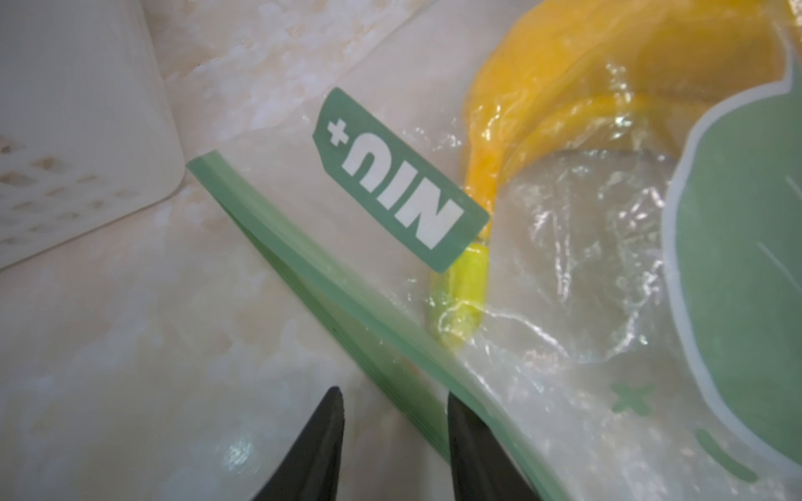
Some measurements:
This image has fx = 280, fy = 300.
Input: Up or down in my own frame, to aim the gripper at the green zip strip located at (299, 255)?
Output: Up.
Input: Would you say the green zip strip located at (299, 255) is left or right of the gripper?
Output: Left.
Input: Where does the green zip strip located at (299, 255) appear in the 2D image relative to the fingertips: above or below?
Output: Above.
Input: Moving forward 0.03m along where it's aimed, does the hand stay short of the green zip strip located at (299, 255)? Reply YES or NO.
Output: YES.
